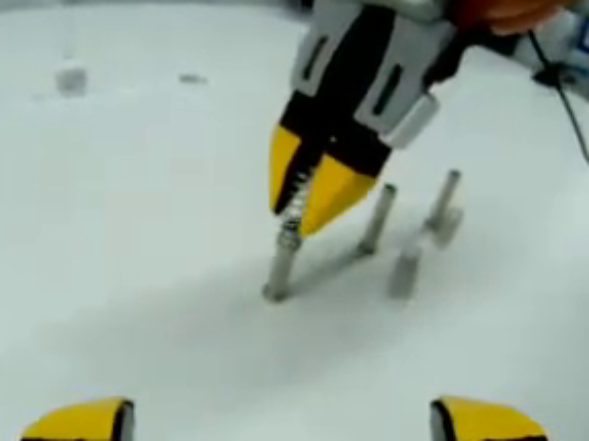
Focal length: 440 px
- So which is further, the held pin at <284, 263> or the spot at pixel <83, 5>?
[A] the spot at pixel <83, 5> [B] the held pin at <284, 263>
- [A]
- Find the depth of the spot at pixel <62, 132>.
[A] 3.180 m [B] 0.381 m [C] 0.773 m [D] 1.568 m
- [B]
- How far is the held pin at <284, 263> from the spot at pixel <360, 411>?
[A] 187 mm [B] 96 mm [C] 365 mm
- [B]
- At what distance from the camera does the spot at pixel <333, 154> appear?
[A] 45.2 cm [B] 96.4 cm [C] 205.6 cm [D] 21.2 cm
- [D]
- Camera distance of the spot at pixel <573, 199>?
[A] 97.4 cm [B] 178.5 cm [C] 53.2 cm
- [C]
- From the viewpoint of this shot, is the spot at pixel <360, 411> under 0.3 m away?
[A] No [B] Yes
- [B]
